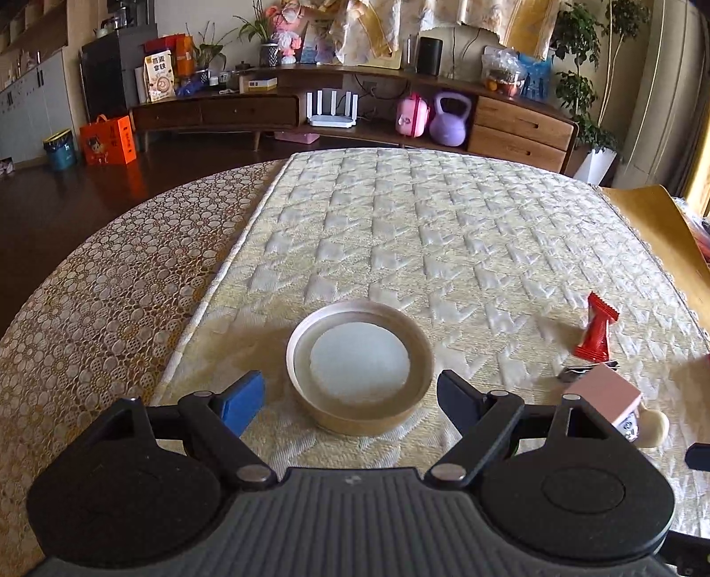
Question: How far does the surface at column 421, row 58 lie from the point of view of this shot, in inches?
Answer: The surface at column 421, row 58 sits 53.3 inches from the camera.

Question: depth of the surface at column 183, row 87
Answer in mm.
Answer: The estimated depth of the surface at column 183, row 87 from the camera is 1495 millimetres.

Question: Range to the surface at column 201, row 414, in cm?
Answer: The surface at column 201, row 414 lies at roughly 8.1 centimetres from the camera.

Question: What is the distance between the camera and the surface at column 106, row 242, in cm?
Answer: From where the picture was taken, the surface at column 106, row 242 is about 27.4 centimetres away.

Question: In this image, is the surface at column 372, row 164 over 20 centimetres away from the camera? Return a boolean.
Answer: true

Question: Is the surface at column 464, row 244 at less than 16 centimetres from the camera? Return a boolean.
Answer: false

